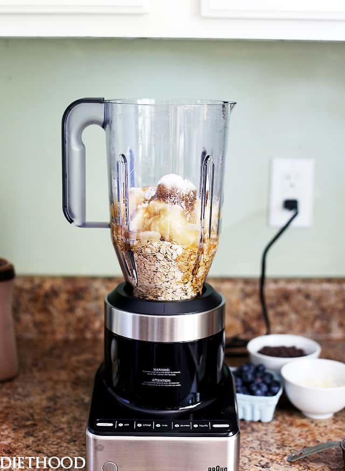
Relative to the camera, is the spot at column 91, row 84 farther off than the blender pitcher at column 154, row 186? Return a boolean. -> True
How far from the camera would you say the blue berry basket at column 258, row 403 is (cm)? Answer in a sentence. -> The blue berry basket at column 258, row 403 is at a depth of 121.5 cm.
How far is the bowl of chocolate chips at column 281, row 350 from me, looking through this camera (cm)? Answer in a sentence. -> The bowl of chocolate chips at column 281, row 350 lies at roughly 132.6 cm from the camera.
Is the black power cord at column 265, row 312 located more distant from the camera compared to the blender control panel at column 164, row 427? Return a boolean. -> True
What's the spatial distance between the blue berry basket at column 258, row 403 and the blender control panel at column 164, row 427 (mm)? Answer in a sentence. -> distance from the blue berry basket at column 258, row 403 to the blender control panel at column 164, row 427 is roughly 185 mm
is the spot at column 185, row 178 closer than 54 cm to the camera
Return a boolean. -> False
